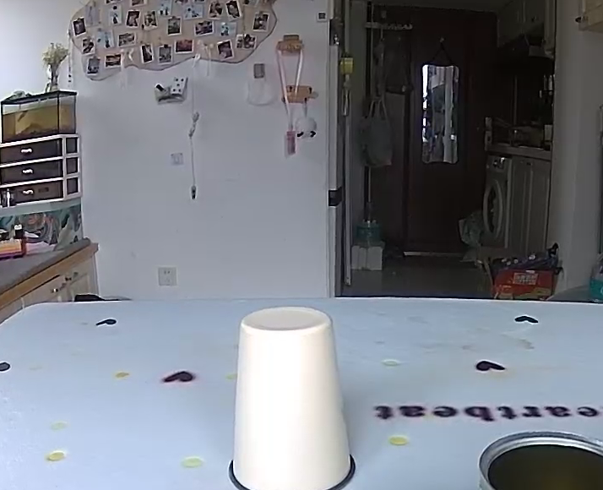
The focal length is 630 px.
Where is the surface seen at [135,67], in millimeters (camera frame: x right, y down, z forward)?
(-723, -801, 2627)

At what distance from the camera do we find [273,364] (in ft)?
1.14

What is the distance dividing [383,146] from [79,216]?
2.25 metres

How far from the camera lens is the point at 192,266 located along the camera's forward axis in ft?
9.04

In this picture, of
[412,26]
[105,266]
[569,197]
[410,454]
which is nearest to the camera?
[410,454]

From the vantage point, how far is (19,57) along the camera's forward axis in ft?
8.69

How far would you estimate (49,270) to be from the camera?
7.552 feet

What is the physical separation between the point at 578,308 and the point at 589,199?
6.356 ft

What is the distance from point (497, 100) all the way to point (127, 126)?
9.343 feet

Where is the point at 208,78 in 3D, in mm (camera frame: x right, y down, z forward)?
(-401, -718, 2613)

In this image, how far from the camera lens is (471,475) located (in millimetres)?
369

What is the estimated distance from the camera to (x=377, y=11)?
4.34 m

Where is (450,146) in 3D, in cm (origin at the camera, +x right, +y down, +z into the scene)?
(106.6, -75.3, 454.3)

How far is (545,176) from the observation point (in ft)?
9.95

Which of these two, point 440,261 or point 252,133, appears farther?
point 440,261

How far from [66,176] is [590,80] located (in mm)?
2219

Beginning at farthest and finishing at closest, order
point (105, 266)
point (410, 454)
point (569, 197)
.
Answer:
point (105, 266)
point (569, 197)
point (410, 454)

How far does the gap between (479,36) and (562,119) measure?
6.618 feet

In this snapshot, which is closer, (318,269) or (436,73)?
(318,269)

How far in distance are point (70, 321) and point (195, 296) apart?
2.05 m

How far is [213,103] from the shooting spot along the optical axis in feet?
8.63

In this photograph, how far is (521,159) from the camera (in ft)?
11.68

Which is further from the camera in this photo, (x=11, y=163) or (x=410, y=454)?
(x=11, y=163)
